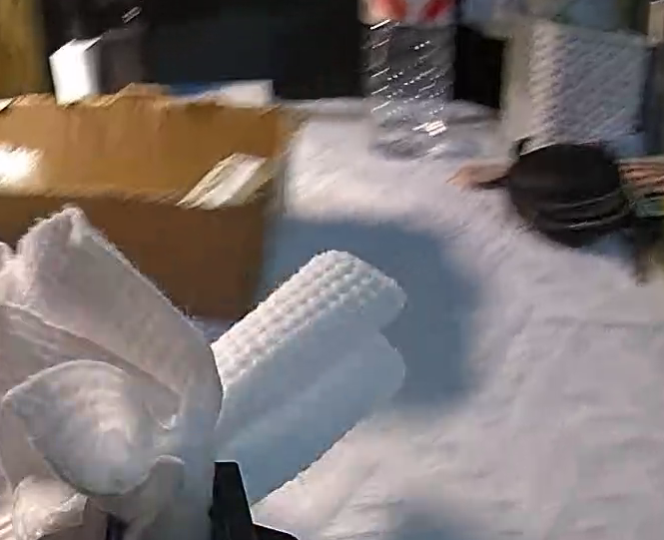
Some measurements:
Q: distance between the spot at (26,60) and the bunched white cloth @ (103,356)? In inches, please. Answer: 26.5
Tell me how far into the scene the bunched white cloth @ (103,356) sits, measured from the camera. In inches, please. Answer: 4.9
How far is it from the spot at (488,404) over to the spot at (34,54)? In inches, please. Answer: 26.3
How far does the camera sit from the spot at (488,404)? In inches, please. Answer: 10.0
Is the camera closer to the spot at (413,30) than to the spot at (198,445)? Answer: no
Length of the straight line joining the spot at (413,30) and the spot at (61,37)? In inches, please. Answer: 20.2
